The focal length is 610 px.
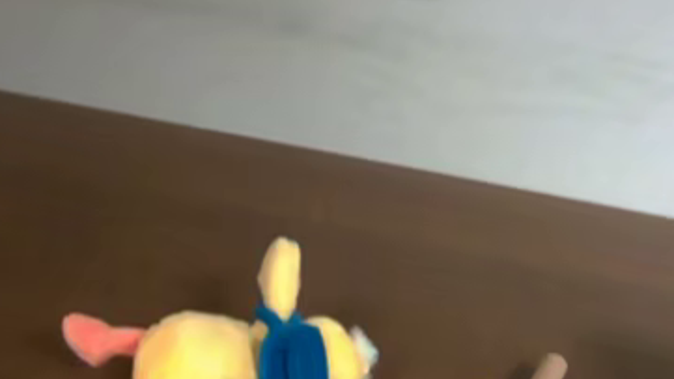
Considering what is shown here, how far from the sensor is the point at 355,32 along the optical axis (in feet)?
1.94

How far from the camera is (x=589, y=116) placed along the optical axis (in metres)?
0.58

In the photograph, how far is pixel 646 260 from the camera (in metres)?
0.52

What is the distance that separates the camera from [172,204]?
19.82 inches

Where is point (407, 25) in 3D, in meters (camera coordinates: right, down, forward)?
(0.067, -0.154, 0.580)

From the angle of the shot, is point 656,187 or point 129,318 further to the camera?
point 656,187

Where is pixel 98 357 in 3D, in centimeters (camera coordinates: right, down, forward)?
(-12.9, 9.1, 32.1)

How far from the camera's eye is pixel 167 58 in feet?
2.10

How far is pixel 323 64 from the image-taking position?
61.0 cm

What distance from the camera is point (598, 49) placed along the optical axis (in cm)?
55.6

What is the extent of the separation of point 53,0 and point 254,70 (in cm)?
22.3

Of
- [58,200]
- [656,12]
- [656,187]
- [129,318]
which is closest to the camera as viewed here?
[129,318]

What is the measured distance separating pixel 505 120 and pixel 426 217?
0.14 m

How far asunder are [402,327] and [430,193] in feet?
0.70

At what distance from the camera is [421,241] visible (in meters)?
0.50

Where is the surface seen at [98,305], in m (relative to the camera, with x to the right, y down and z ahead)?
(-0.151, 0.073, 0.378)

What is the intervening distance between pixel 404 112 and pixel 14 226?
0.36m

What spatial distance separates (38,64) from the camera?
26.44 inches

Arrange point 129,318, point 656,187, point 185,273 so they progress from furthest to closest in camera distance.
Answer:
point 656,187 > point 185,273 > point 129,318

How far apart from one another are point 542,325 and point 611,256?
0.14m

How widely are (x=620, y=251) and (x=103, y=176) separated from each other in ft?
1.51

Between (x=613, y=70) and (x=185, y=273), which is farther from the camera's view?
(x=613, y=70)

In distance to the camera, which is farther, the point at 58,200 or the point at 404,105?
the point at 404,105
